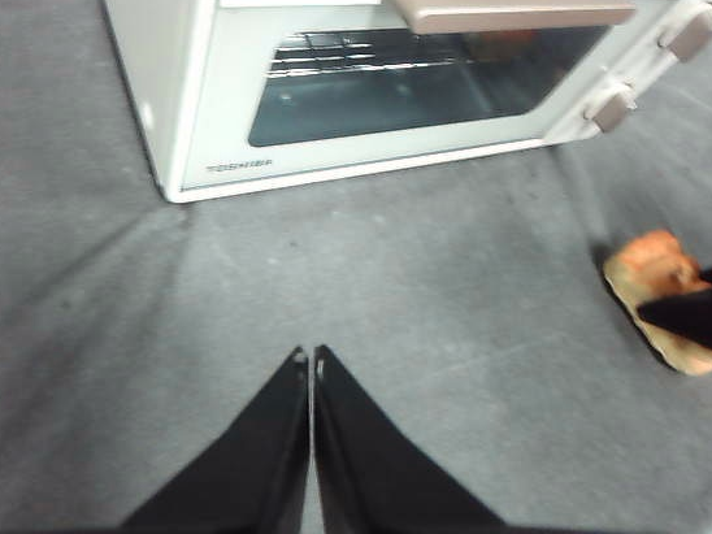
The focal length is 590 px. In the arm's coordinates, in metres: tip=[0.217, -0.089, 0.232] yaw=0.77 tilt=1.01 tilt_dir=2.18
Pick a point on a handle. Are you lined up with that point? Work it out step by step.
Handle: pixel (437, 7)
Where the gripper would land if it went straight down: (210, 519)
Offset right in the image ~ 0.057 m
Offset up in the image ~ 0.162 m
Image right, in the arm's axes = (cos(yaw), sin(yaw)) = (cos(0.77), sin(0.77)) = (0.718, 0.696)
Image up, in the arm's axes = (-sin(yaw), cos(yaw)) = (-0.696, 0.718)
Move = offset right * image right + offset up * image up = 0.057 * (0.718, 0.696) + 0.162 * (-0.696, 0.718) = (-0.072, 0.156) m
Target = tip + move = (0.217, -0.089) + (-0.072, 0.156) = (0.145, 0.067) m
Length of the move = sqrt((-0.072)**2 + 0.156**2) = 0.172 m
Lined up (within 0.02 m)? 0.172 >= 0.02, so no
